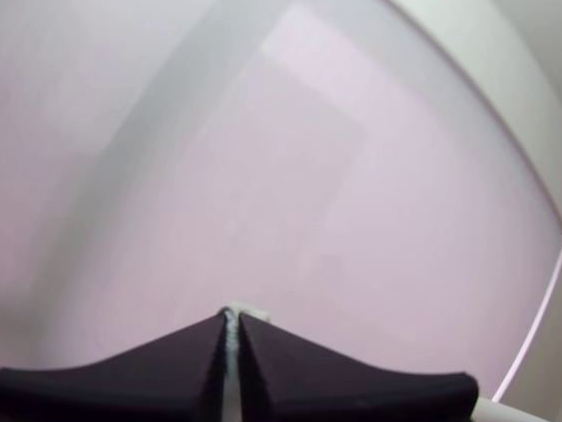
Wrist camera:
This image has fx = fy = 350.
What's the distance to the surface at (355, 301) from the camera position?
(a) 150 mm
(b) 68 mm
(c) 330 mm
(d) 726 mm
d
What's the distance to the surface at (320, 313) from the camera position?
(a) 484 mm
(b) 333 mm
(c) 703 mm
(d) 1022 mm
c
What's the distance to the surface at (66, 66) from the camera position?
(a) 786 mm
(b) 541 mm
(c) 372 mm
b
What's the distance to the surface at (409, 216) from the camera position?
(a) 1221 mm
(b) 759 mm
b
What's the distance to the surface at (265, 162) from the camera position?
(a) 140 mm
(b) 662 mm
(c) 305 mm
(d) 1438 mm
b
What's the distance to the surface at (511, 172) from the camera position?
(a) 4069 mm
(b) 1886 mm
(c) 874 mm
c
